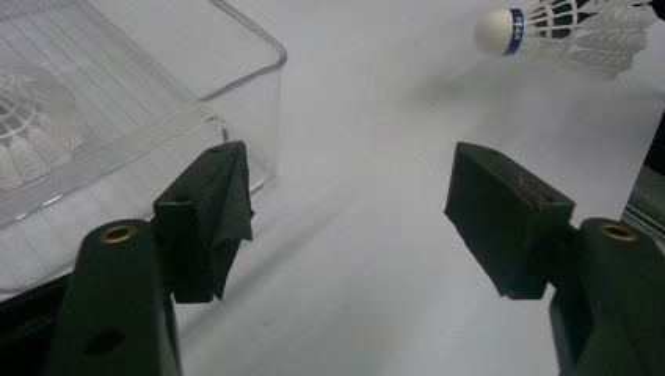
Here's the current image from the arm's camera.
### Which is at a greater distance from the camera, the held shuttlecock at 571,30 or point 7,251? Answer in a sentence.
My answer is the held shuttlecock at 571,30.

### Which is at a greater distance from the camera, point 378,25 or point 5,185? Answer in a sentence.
My answer is point 378,25.

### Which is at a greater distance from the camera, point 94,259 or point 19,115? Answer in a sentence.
My answer is point 19,115.

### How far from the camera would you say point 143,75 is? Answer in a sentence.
It's about 0.225 meters away.

